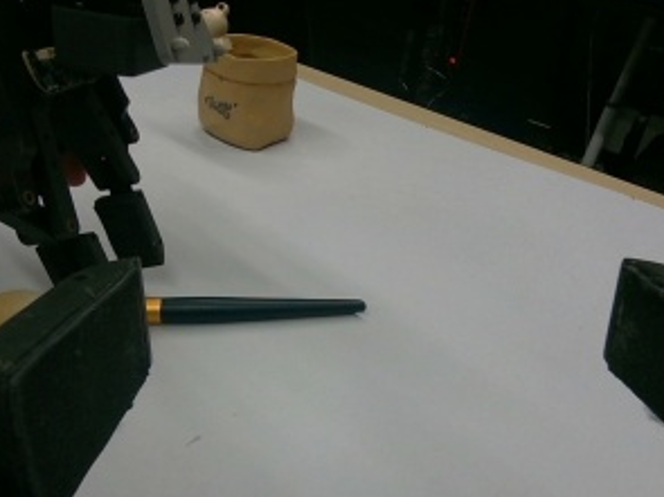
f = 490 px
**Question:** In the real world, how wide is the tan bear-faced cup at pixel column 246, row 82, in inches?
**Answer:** 3.1 inches.

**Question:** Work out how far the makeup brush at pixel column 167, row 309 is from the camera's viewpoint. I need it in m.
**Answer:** 0.237 meters.

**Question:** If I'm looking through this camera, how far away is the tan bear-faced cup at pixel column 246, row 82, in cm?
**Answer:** 38.0 centimeters.

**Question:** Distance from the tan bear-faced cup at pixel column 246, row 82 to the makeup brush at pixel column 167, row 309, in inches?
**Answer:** 8.4 inches.

